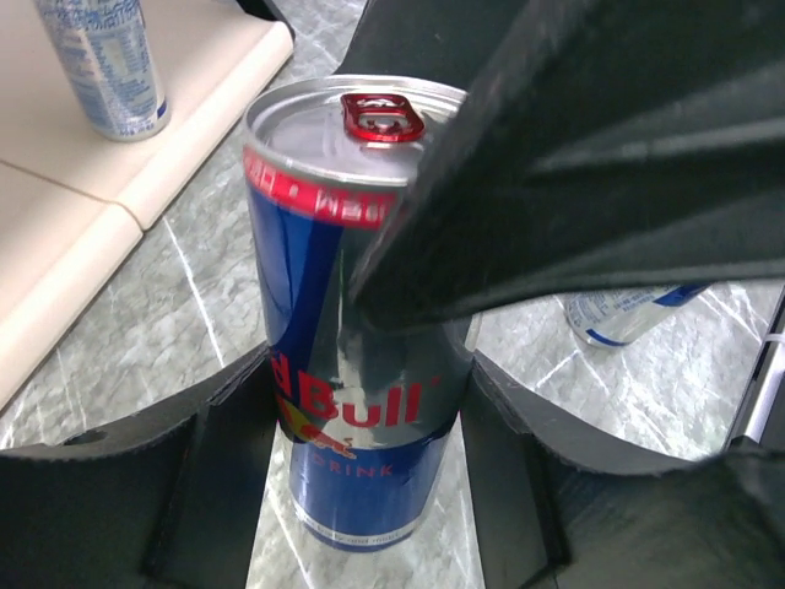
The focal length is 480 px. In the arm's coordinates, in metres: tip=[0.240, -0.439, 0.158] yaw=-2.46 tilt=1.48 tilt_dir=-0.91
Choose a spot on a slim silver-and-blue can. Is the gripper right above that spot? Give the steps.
Slim silver-and-blue can: pixel (309, 307)
Going straight down, the gripper lands at: (371, 354)
Error right in the picture ≈ -0.020 m
Error up in the picture ≈ -0.020 m, after correcting for the viewing angle (in raw pixels, the point is above the landing spot)
Picture right, in the arm's axes = (cos(yaw), sin(yaw)) = (cos(-2.46), sin(-2.46)) = (-0.777, -0.630)
Picture up, in the arm's axes = (-sin(yaw), cos(yaw)) = (0.630, -0.777)
Move = error right · picture right + error up · picture up = -0.020 · (-0.777, -0.630) + (-0.020) · (0.630, -0.777) = (0.003, 0.028) m
Target = tip + move = (0.240, -0.439) + (0.003, 0.028) = (0.243, -0.411) m
Length of the move = √(0.003² + 0.028²) = 0.028 m
Lined up (within 0.02 m)? 0.028 ≥ 0.02, so no
